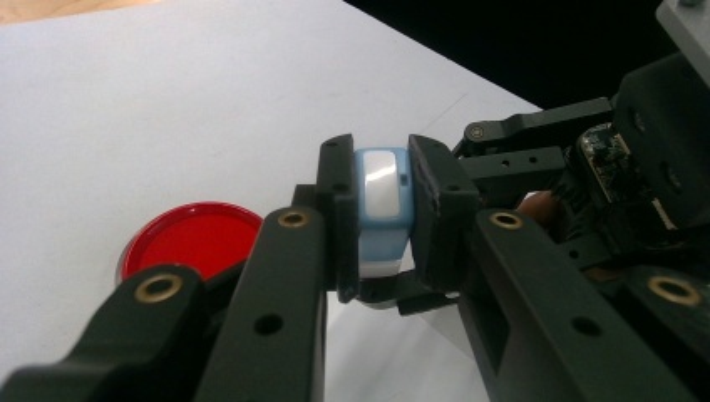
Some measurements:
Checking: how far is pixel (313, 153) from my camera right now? 27.5 centimeters
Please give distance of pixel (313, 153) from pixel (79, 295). 16.6 centimeters
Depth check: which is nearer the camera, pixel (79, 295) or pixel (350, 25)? pixel (79, 295)
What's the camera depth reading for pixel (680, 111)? 9.4 centimeters
